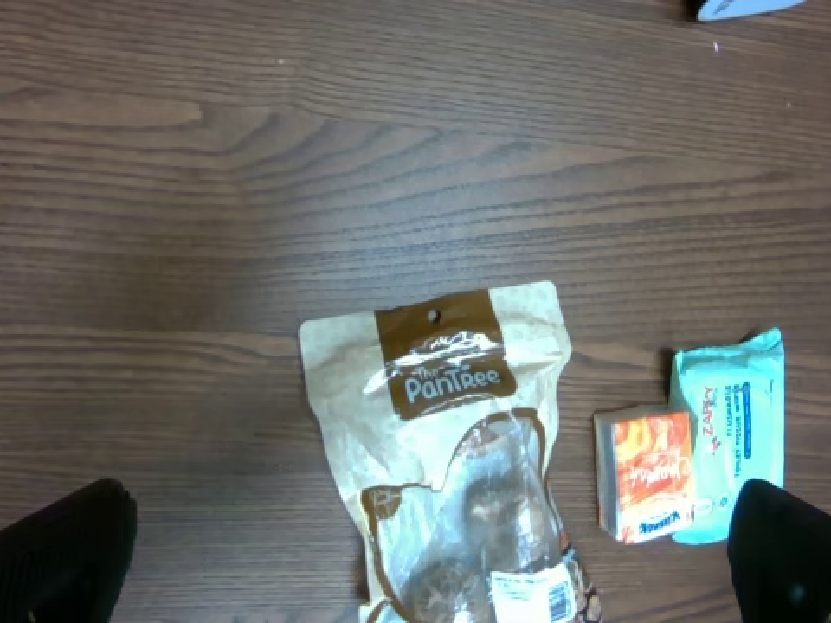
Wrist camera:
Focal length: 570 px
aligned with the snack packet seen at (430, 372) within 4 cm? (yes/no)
no
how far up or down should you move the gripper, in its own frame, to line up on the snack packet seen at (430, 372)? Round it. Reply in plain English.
The up/down offset of the snack packet seen at (430, 372) from the tool axis, in the tool frame, is 9 cm down.
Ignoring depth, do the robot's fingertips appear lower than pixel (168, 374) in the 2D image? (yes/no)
Yes.
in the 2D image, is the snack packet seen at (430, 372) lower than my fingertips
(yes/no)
No.
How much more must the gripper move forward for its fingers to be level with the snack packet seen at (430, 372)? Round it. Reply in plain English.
Depth-wise, along the approach, the snack packet seen at (430, 372) lies in front of the fingers by 19 cm.
